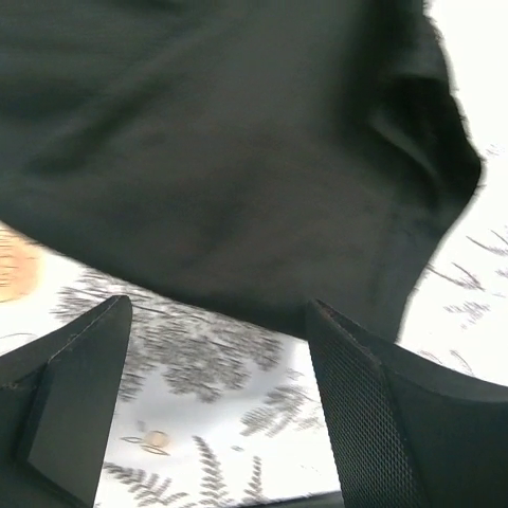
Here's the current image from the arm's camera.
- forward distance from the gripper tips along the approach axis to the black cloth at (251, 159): 4 centimeters
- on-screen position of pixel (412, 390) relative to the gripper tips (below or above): below
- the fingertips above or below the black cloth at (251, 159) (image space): below
